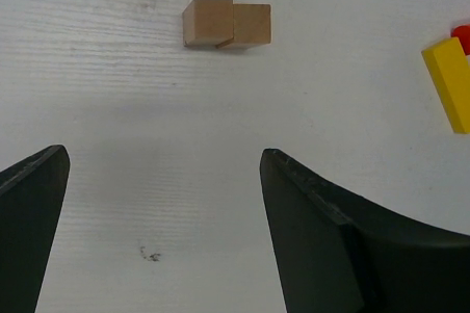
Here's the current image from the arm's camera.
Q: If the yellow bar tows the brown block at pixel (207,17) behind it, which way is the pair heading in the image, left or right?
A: Right.
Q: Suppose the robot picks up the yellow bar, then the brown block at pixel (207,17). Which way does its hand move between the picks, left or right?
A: Left.
